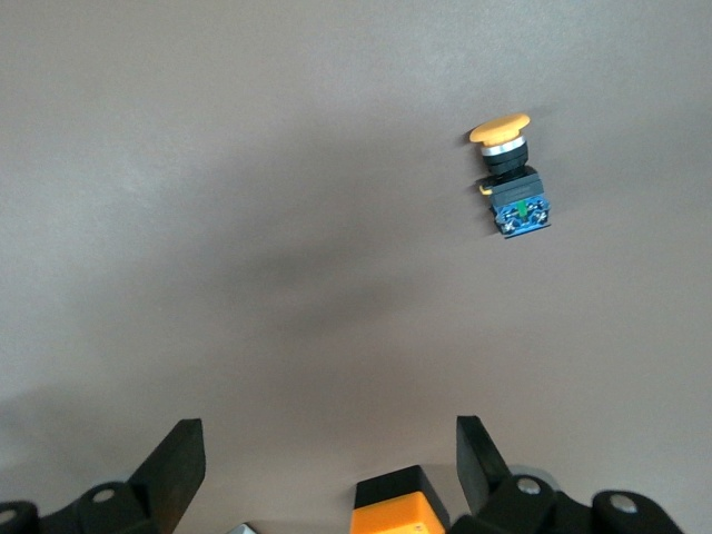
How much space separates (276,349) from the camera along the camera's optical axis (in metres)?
0.38

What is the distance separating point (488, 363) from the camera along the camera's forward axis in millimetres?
367

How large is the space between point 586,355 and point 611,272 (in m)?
0.07

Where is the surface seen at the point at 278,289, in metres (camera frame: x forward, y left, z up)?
(0.362, 0.067, -0.018)

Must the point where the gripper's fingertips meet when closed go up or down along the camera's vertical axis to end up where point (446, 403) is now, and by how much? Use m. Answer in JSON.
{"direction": "down", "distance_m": 0.061}

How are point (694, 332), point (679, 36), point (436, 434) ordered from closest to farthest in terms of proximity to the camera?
1. point (679, 36)
2. point (694, 332)
3. point (436, 434)

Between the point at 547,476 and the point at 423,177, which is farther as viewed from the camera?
the point at 547,476

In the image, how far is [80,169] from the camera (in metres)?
0.34

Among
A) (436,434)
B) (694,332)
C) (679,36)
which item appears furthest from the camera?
(436,434)

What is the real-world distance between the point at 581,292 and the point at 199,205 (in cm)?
30.9

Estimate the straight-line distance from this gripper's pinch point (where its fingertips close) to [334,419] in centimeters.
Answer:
25.7

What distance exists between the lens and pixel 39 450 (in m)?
0.46

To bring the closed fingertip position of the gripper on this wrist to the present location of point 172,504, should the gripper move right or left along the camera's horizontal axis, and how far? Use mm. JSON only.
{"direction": "left", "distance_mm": 43}

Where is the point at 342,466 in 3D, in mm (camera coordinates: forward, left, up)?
(427, 16, -197)

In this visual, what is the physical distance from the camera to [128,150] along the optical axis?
0.33 m

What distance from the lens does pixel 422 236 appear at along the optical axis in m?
0.33

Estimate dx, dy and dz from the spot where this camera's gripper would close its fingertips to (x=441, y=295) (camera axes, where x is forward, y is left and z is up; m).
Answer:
(0.185, -0.078, 0.038)

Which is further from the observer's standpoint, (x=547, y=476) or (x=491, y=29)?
(x=547, y=476)

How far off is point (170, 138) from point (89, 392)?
27.4cm

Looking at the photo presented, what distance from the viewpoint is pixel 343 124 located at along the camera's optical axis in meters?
0.31

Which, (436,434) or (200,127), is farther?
(436,434)

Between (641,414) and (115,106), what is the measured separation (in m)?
0.50

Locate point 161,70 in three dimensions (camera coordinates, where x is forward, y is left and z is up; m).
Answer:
(0.307, 0.141, 0.142)

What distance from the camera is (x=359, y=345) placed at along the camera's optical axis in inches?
14.72

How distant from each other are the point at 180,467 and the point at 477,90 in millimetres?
278

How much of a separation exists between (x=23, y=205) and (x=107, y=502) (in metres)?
0.35

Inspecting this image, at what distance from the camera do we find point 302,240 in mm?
344
